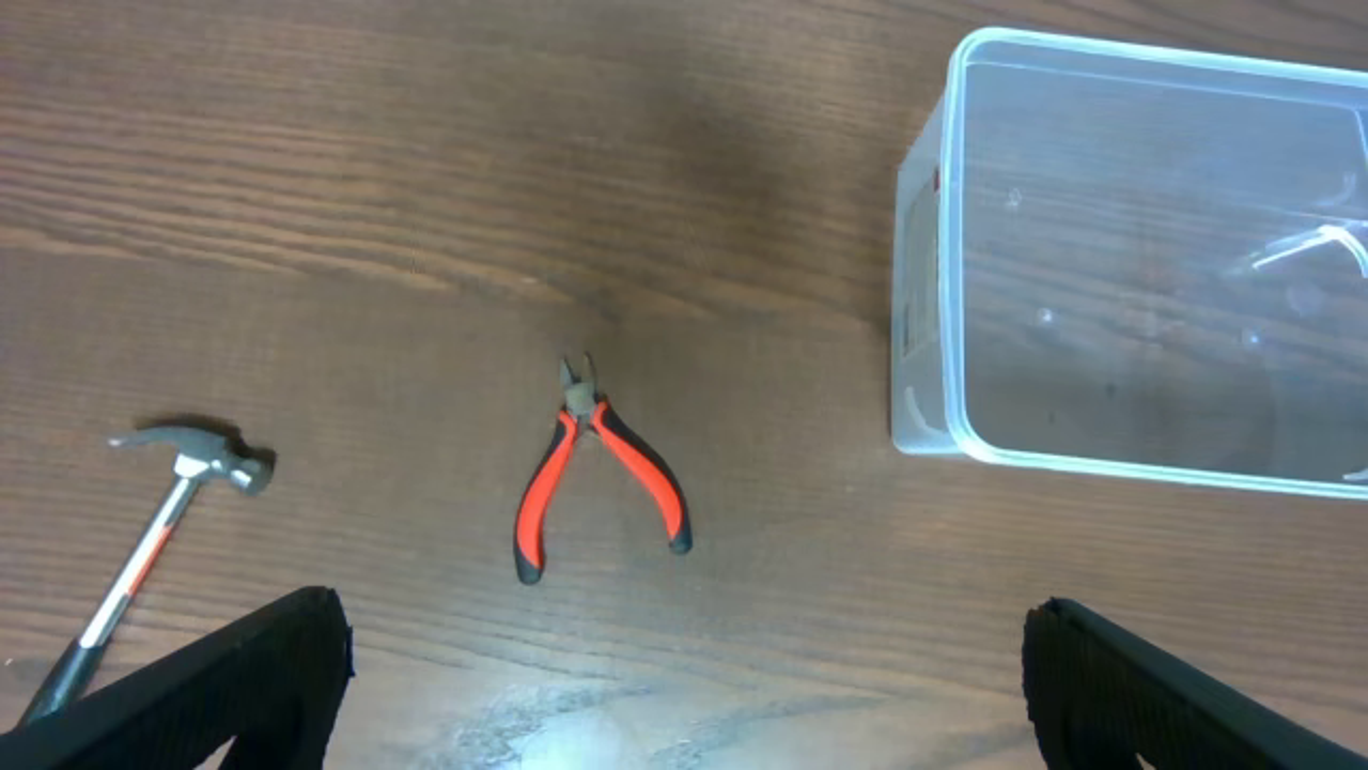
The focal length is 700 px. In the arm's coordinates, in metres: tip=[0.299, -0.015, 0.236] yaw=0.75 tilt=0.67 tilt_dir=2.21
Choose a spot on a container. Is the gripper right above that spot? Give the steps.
Container: pixel (1133, 244)
Spot straight below the gripper: (640, 562)
Offset right in the image ≈ 0.274 m
Offset up in the image ≈ 0.174 m
Image right, in the arm's axes = (cos(yaw), sin(yaw)) = (cos(0.75), sin(0.75)) = (0.732, 0.682)
Image up, in the arm's axes = (-sin(yaw), cos(yaw)) = (-0.682, 0.732)
Move = offset right × image right + offset up × image up = 0.274 × (0.732, 0.682) + 0.174 × (-0.682, 0.732) = (0.082, 0.314) m
New position = tip + move = (0.299, -0.015) + (0.082, 0.314) = (0.381, 0.299) m
Length of the move = √(0.082² + 0.314²) = 0.325 m
Lined up (within 0.02 m)? 0.325 ≥ 0.02, so no
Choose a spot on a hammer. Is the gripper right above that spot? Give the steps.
Hammer: pixel (210, 456)
Spot straight below the gripper: (640, 562)
Offset right in the image ≈ -0.198 m
Offset up in the image ≈ 0.045 m
Image right, in the arm's axes = (cos(yaw), sin(yaw)) = (cos(0.75), sin(0.75)) = (0.732, 0.682)
Image up, in the arm's axes = (-sin(yaw), cos(yaw)) = (-0.682, 0.732)
Move = offset right × image right + offset up × image up = -0.198 × (0.732, 0.682) + 0.045 × (-0.682, 0.732) = (-0.176, -0.102) m
New position = tip + move = (0.299, -0.015) + (-0.176, -0.102) = (0.123, -0.117) m
Length of the move = √((-0.176)² + (-0.102)²) = 0.203 m
Lined up (within 0.02 m)? 0.203 ≥ 0.02, so no
